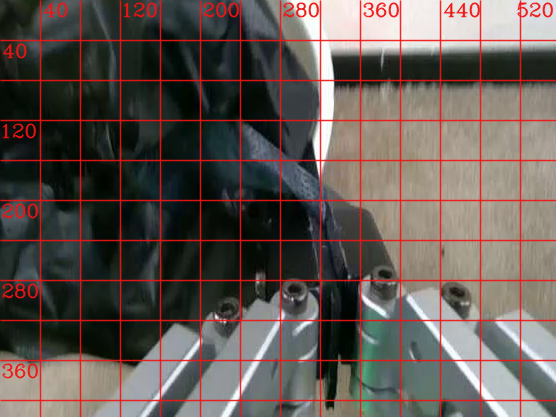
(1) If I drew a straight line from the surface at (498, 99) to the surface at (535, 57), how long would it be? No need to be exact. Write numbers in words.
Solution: sixty-two millimetres
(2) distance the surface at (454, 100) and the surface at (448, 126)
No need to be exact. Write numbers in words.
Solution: forty-three millimetres
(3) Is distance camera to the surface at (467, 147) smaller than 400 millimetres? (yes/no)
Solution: no
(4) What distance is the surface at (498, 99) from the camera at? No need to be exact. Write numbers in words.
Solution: five hundred eighteen millimetres
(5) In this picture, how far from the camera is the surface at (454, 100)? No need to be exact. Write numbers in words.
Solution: five hundred twenty-seven millimetres
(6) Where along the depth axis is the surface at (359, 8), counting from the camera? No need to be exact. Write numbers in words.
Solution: four hundred seventy-four millimetres
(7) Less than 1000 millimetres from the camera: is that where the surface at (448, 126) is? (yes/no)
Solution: yes
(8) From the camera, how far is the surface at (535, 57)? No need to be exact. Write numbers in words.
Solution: four hundred ninety-two millimetres
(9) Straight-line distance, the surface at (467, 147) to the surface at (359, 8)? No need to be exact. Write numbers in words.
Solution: two hundred twenty-six millimetres
